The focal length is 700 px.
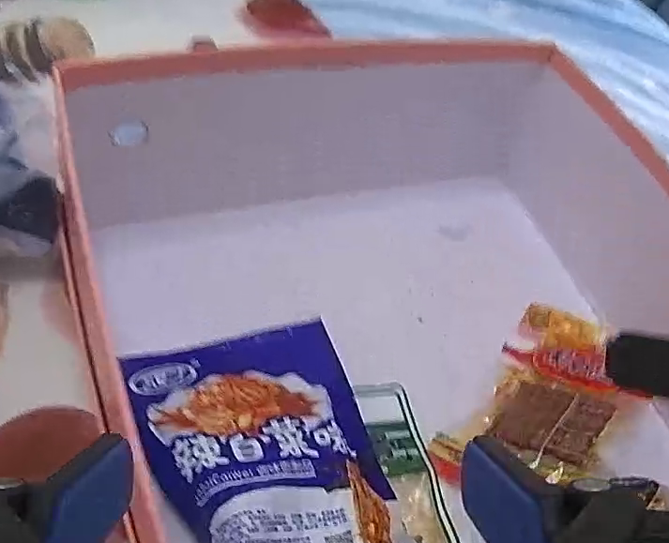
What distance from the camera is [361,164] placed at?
1.406ft

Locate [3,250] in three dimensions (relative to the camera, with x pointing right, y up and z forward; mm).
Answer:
(-172, 11, 336)

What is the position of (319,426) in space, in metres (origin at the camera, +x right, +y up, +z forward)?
(-0.007, -0.071, 0.319)

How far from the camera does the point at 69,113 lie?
0.32 metres

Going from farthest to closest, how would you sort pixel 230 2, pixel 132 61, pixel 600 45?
pixel 600 45 > pixel 230 2 > pixel 132 61

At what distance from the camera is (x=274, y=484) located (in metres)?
0.28

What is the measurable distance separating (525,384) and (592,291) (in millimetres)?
97

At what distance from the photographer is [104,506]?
0.372 ft

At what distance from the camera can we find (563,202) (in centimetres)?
43.7

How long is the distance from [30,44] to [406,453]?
401mm

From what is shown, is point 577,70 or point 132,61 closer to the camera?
point 132,61

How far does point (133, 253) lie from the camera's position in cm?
37.9

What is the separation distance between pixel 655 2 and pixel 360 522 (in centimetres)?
221.6

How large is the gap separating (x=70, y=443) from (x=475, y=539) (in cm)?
19.4

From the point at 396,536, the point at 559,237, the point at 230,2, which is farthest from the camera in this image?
the point at 230,2

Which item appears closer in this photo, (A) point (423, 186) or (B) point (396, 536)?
(B) point (396, 536)

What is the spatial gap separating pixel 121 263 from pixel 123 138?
0.07 meters

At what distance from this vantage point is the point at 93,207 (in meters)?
0.37

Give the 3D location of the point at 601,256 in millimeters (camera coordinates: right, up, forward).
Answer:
(166, 10, 413)

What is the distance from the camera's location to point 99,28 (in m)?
0.51

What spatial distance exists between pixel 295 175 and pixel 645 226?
8.17 inches

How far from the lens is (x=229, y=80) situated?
0.34 m

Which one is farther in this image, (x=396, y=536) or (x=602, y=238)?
(x=602, y=238)
